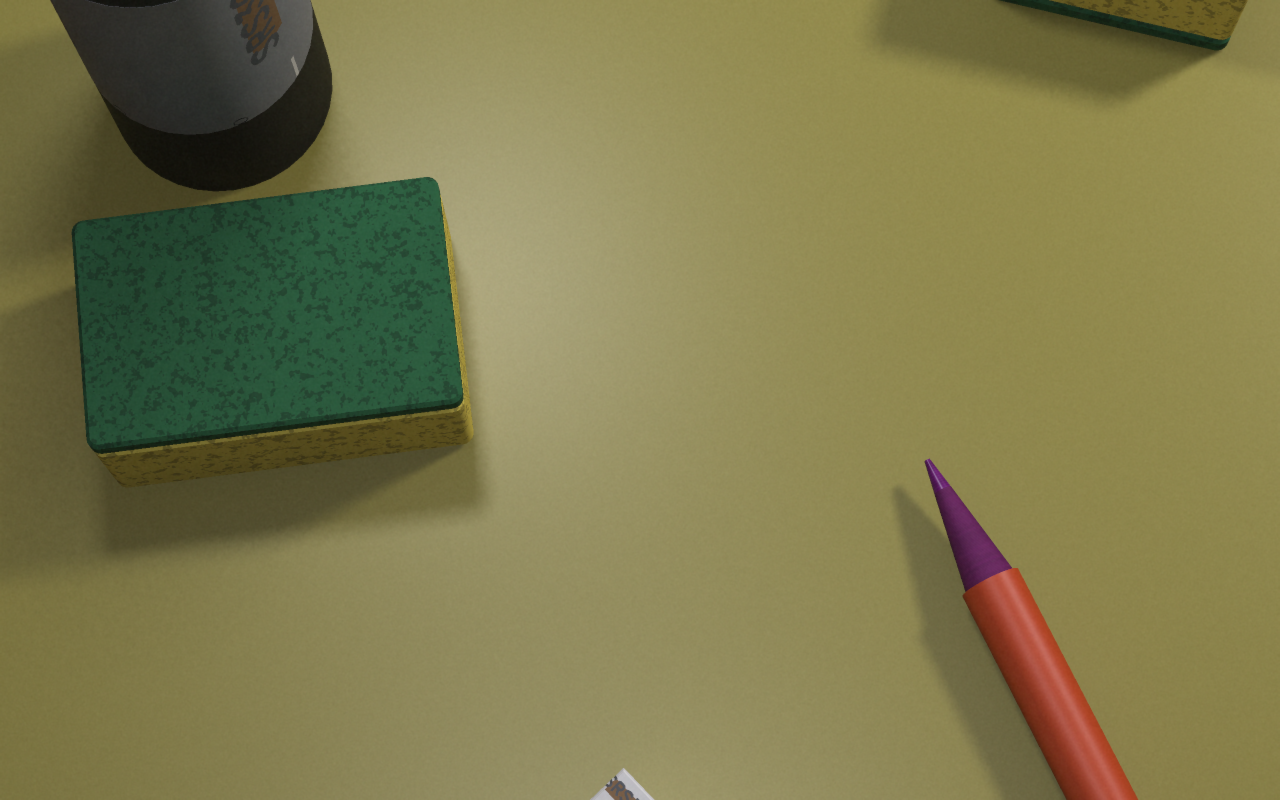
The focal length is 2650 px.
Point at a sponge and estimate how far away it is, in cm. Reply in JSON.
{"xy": [270, 332], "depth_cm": 66.2}
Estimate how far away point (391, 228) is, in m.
0.669
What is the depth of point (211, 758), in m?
0.671
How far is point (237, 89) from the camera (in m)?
0.659
